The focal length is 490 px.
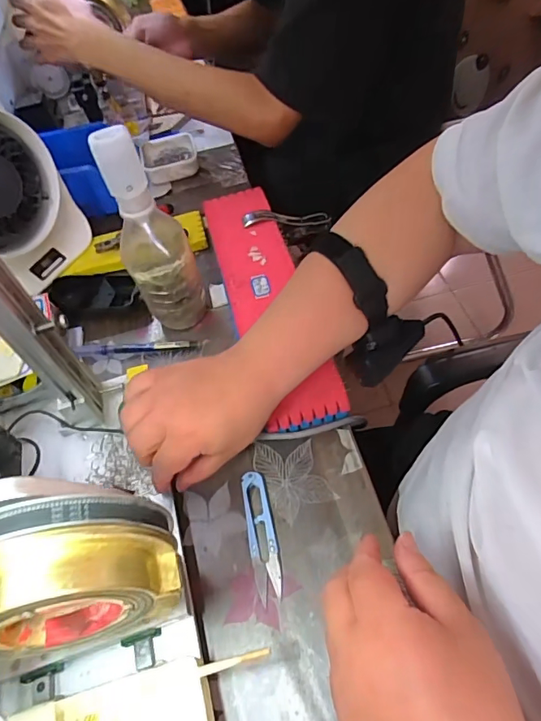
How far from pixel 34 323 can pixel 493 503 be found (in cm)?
34.1

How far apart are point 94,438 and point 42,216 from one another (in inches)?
11.36

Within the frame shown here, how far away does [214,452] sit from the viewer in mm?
380

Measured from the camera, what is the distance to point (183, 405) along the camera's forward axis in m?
0.370

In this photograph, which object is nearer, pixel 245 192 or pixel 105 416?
pixel 105 416

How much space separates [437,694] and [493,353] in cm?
37.7

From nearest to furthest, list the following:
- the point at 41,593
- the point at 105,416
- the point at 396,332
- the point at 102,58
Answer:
the point at 41,593 → the point at 396,332 → the point at 105,416 → the point at 102,58

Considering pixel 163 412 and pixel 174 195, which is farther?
pixel 174 195

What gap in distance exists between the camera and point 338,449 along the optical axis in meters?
0.436

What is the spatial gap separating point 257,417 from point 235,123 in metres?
0.408

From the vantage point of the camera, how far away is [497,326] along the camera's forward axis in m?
1.248

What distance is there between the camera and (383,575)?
257 mm

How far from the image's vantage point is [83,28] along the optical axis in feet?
1.937

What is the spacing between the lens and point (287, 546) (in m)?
0.396

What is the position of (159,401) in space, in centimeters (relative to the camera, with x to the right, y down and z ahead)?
(-8.5, 3.2, 37.6)

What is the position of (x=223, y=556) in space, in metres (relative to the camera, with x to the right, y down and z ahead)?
(-0.038, 0.161, 0.400)

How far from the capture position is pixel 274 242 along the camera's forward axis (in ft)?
1.873

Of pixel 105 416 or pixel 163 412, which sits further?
pixel 105 416

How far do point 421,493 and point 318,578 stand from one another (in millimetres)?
105

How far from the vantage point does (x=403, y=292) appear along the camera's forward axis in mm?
396

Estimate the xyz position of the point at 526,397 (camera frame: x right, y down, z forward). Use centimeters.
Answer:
(16.2, 2.3, 30.9)

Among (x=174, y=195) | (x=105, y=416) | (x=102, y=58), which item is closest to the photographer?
(x=105, y=416)

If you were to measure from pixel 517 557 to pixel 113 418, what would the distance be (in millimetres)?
354
